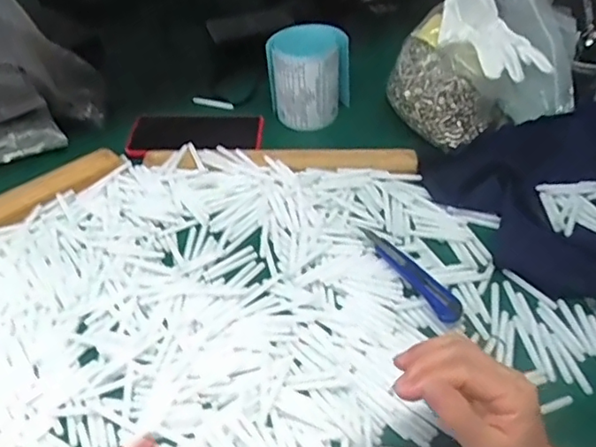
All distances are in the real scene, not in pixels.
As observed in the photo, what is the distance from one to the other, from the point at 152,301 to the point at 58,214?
17.2 cm

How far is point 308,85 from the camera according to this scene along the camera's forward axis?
2.284 feet

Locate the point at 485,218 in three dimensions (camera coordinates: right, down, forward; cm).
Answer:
(19.3, -0.5, 59.9)

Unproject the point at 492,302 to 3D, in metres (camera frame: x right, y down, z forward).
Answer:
(0.180, 0.073, 0.538)

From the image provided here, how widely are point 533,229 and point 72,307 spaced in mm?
457

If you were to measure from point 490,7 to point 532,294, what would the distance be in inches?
13.27

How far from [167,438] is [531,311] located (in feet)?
1.10

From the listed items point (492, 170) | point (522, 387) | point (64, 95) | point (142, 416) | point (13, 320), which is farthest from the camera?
point (64, 95)

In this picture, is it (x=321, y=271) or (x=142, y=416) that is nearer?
(x=142, y=416)

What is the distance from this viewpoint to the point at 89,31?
920 millimetres

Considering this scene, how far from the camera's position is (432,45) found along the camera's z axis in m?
0.68

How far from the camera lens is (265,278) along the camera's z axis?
0.57 m

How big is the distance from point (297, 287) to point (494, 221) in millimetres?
214

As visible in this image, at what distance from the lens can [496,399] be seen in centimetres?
35.8

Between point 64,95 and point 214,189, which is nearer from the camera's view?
point 214,189

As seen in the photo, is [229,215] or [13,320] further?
[229,215]

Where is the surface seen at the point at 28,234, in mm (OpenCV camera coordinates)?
(-282, 12, 609)

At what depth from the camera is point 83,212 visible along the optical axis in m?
0.63

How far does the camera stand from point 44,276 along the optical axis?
570mm

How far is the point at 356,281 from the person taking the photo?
0.56 meters

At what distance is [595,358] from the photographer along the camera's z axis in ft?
1.59

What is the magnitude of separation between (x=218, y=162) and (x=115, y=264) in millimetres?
170

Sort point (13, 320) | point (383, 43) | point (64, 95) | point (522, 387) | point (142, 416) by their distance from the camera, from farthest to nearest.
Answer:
point (383, 43)
point (64, 95)
point (13, 320)
point (142, 416)
point (522, 387)
